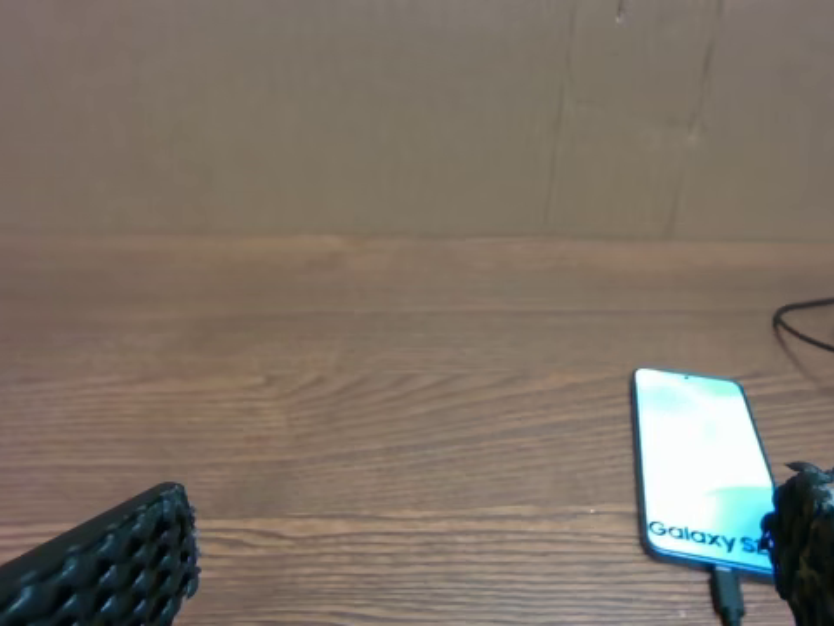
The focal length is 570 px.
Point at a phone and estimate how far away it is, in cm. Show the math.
Pixel: (702, 472)
Edge pixels: (636, 472), (770, 472)
Size in pixels = 770 - 636 = 134 px
Real size ~ 7.9 cm
Distance = focal length * real size / size in pixels = 570 * 7.9 / 134 = 33.6 cm
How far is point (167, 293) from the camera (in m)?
0.49
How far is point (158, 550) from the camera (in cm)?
7.5
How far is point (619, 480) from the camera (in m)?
0.33
